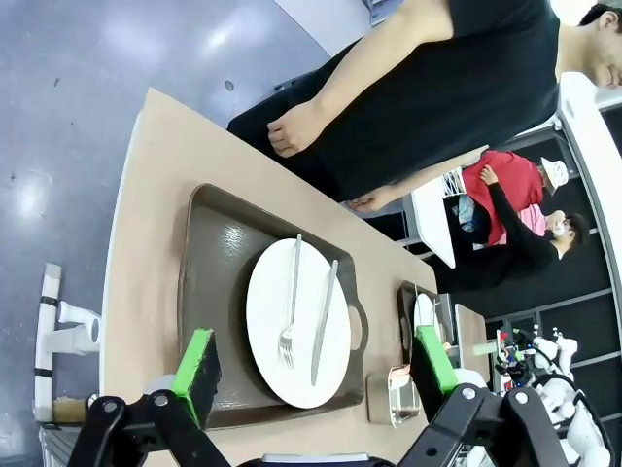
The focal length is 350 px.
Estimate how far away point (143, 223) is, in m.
0.362
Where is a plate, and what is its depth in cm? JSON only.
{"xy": [268, 301], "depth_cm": 47.0}
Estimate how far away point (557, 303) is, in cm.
320.6
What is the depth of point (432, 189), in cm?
170.7
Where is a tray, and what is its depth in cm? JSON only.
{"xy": [229, 233], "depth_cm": 46.7}
